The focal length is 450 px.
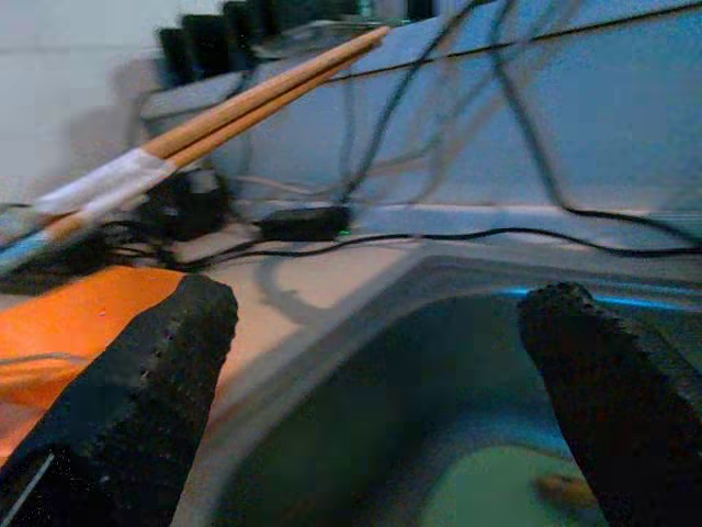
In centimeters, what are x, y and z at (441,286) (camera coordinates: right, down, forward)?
(8.8, 2.7, 43.2)

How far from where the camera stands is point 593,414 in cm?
7.8

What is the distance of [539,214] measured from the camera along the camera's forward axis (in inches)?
17.84

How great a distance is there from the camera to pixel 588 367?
8.1 cm

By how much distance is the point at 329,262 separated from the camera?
1.724 feet

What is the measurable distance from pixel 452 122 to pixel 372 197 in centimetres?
15.1

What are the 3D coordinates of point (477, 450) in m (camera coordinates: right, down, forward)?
(0.123, 0.190, 0.429)

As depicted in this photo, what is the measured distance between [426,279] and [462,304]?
5.0cm

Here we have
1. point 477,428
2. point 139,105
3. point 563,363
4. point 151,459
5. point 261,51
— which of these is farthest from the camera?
point 139,105

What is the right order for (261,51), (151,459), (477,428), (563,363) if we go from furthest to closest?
(261,51) → (477,428) → (563,363) → (151,459)

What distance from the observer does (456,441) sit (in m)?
0.43

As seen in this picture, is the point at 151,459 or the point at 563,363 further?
the point at 563,363

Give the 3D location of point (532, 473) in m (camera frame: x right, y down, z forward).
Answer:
(0.164, 0.197, 0.397)

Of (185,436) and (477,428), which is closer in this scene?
(185,436)

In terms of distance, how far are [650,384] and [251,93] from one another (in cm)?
15.3

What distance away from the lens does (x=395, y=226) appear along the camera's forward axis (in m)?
0.56

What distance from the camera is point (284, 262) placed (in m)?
0.55

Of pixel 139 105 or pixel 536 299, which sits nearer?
pixel 536 299

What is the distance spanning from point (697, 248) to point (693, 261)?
11 millimetres

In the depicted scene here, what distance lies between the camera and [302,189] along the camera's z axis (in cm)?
64.3

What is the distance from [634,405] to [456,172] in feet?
1.46

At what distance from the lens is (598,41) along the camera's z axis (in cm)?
35.6

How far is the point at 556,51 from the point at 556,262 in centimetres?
19.0
